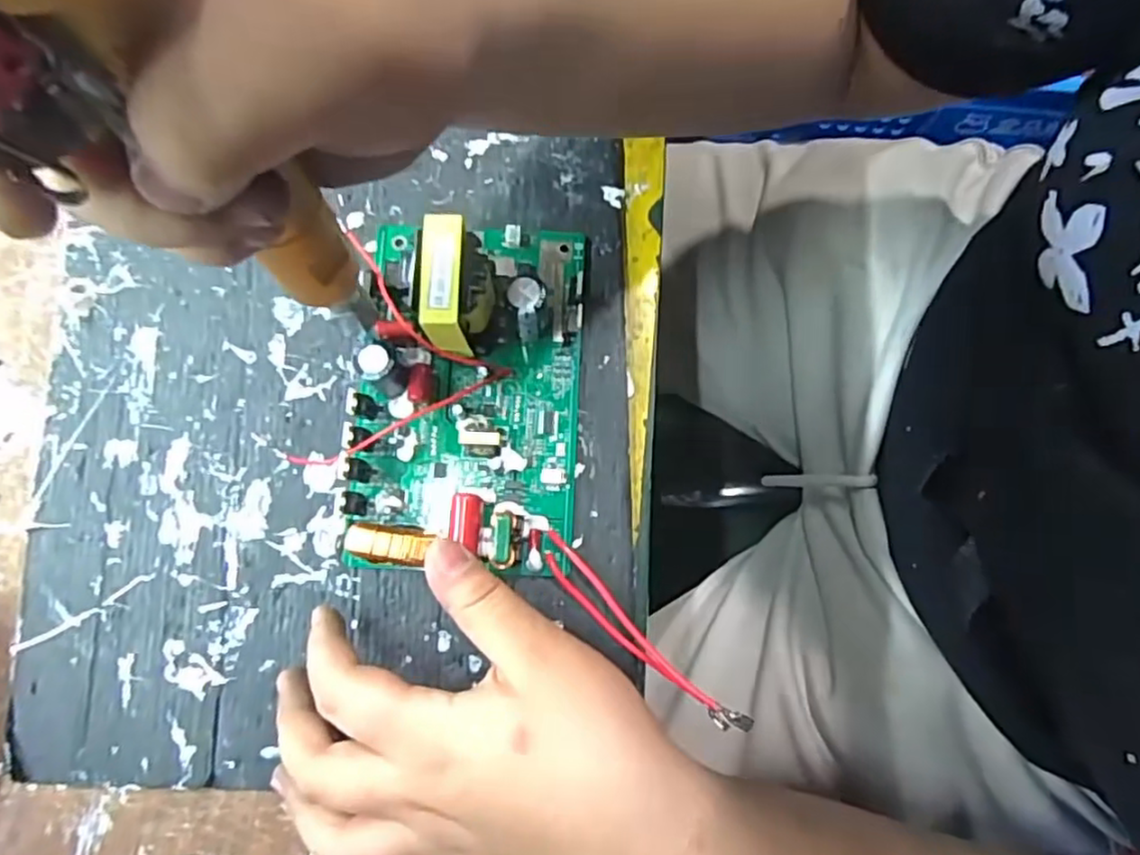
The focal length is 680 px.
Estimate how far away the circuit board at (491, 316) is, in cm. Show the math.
Endpoints: (437, 215), (417, 568)
True size ≈ 14.2 cm
Size in the image = √((437 − 417)² + (568 − 215)²) = 354 px
Depth = focal length × true size ÷ size in the image = 680 × 14.2 ÷ 354 = 27.3 cm
